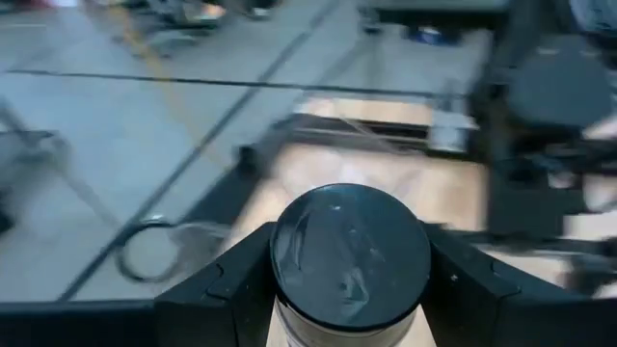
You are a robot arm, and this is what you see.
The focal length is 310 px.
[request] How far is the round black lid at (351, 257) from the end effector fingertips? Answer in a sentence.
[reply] Right now, the round black lid at (351, 257) is 1.2 inches from the gripper tips.
